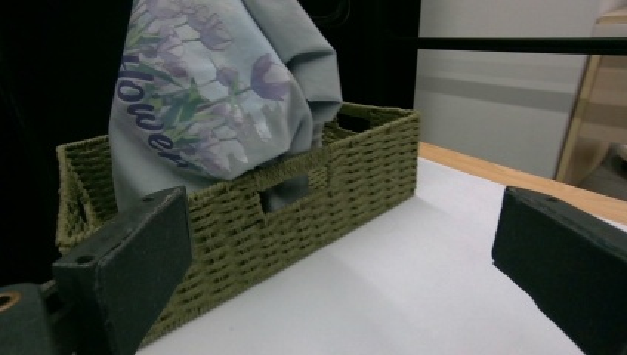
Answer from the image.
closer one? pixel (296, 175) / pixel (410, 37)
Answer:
Pixel (296, 175) is closer to the camera.
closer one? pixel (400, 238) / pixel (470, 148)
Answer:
Pixel (400, 238) is closer to the camera.
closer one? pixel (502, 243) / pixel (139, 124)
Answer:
Pixel (502, 243) is closer to the camera.
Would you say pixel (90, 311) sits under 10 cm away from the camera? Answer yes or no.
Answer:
Yes
